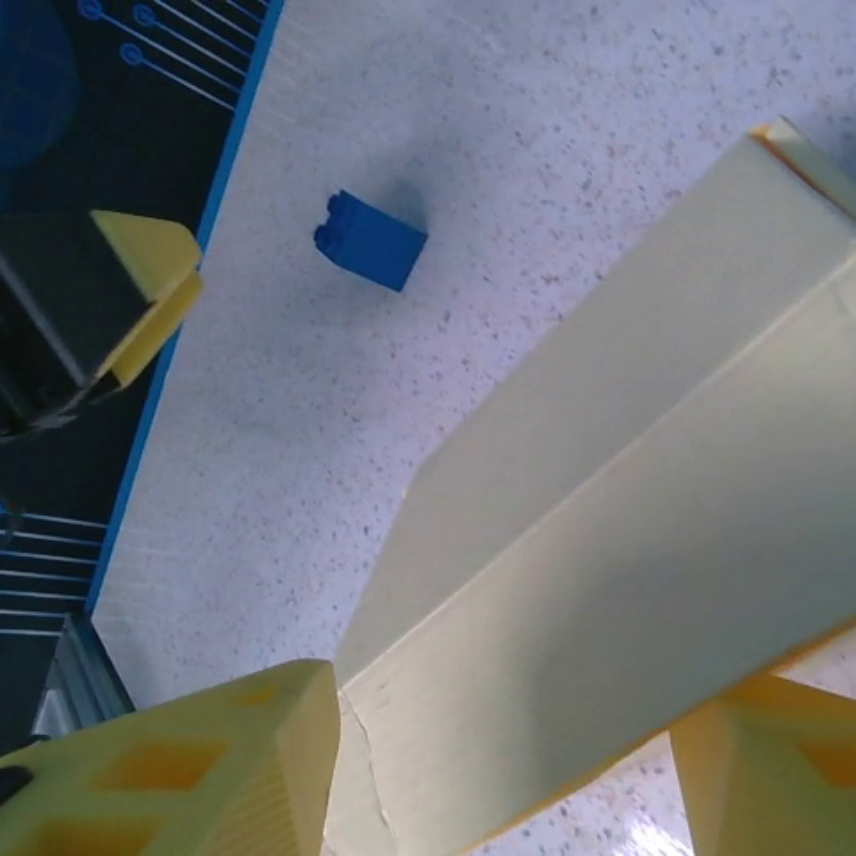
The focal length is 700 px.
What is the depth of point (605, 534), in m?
0.104
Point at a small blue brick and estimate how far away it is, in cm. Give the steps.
Location: (361, 239)
Edge pixels: (326, 220), (414, 264)
Apparent size = √((414 − 326)² + (264 − 220)²) = 98 px
Physical size ≈ 4.6 cm
Depth = focal length × physical size / apparent size = 700 × 4.6 / 98 = 32.9 cm
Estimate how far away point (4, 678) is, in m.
0.643
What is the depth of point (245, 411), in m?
0.465
